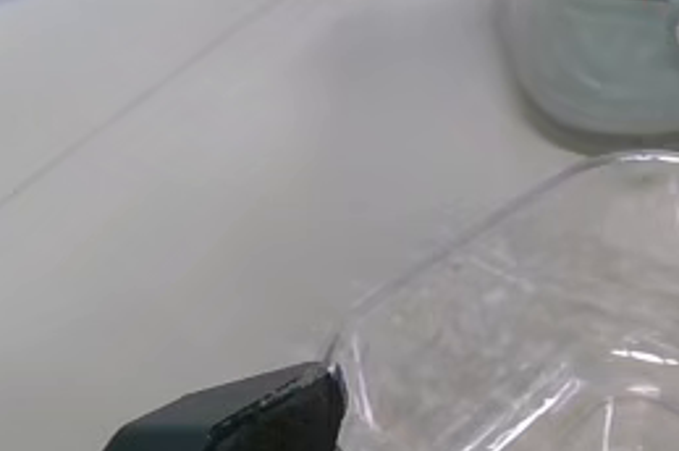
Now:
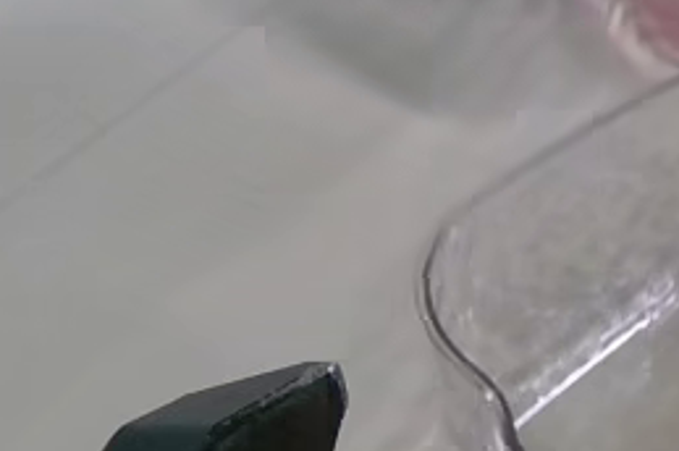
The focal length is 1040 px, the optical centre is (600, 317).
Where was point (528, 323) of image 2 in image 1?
[426, 421]
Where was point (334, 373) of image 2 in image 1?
on the gripper
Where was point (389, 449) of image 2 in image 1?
out of view
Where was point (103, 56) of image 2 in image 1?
out of view
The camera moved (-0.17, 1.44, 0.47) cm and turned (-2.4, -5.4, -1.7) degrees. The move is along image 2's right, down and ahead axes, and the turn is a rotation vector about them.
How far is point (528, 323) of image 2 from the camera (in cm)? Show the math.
In image 1: (426, 421)
Lens distortion: small
With the camera's turn undone = (426, 421) rotated by (2.4, 5.4, 1.7) degrees = (524, 373)
Disparity in y = 373 - 323 = 50 px
Pixels from centre = 373 - 317 = 56 px
Depth = (focal length * move down - pixels from centre * move ahead) / disparity = (1040 * 1.44 - 56 * 0.47) / 50 = (1497.6 - 26.32) / 50 = 1471.28 / 50 = 29.4 cm
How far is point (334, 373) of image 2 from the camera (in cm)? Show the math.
In image 1: it moves with the camera, so can't triangulate
Depth by eye ≈ 9.7 cm
